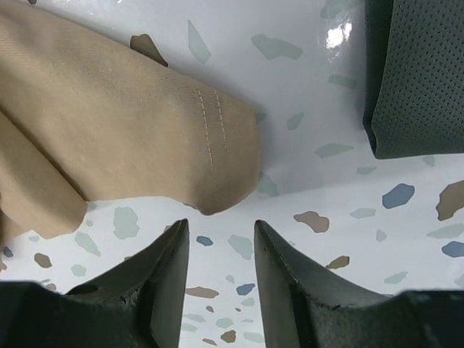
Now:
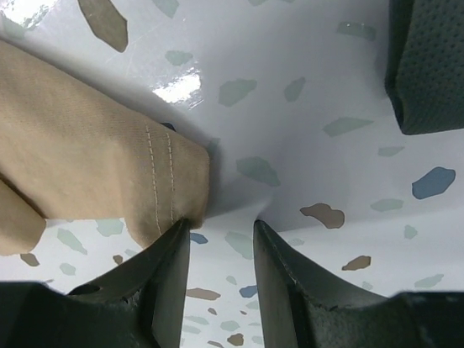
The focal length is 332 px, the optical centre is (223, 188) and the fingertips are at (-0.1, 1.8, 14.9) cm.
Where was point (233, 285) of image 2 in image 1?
[231, 283]
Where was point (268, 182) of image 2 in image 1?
[269, 193]
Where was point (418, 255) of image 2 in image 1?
[387, 255]
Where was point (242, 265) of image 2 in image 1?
[241, 264]
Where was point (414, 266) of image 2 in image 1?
[384, 264]
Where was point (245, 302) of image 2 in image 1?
[241, 299]
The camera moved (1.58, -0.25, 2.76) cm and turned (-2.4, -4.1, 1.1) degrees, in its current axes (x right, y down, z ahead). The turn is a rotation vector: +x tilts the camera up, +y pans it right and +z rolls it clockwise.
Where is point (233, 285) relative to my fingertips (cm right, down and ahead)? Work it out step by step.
In image 1: (231, 283)
Lens distortion: small
With the camera's turn undone = (231, 283) rotated by (2.4, 4.1, -1.1) degrees = (256, 268)
Disparity in x = 256 - 233 = 23 px
Pixels from centre = 256 - 223 = 33 px
Depth = (focal length · move right - pixels from centre · move ahead) / disparity = (332 · 1.58 - 33 · 2.76) / 23 = (524.56 - 91.08) / 23 = 433.48 / 23 = 18.8 cm
Right of the camera = (x - centre x) · depth / focal length = (233 - 223) · 18.8 / 332 = 0.6 cm
Down from the camera = (y - centre y) · depth / focal length = (285 - 188) · 18.8 / 332 = 5.5 cm
Offset = (right, down, depth) - fingertips = (0.6, 5.5, 18.8) - (-0.1, 1.8, 14.9) = (0.7, 3.7, 3.9) cm
Between the fingers? no
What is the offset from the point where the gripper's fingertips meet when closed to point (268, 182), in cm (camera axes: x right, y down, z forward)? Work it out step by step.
In image 1: (269, 193)
Lens distortion: small
With the camera's turn undone = (269, 193) rotated by (2.4, 4.1, -1.1) degrees = (293, 178)
Disparity in x = 293 - 268 = 25 px
Pixels from centre = 293 - 223 = 70 px
Depth = (focal length · move right - pixels from centre · move ahead) / disparity = (332 · 1.58 - 70 · 2.76) / 25 = (524.56 - 193.2) / 25 = 331.36 / 25 = 13.3 cm
Right of the camera = (x - centre x) · depth / focal length = (268 - 223) · 13.3 / 332 = 1.8 cm
Down from the camera = (y - centre y) · depth / focal length = (182 - 188) · 13.3 / 332 = -0.2 cm
Offset = (right, down, depth) - fingertips = (1.8, -0.2, 13.3) - (-0.1, 1.8, 14.9) = (1.9, -2.0, -1.6) cm
Between the fingers? no
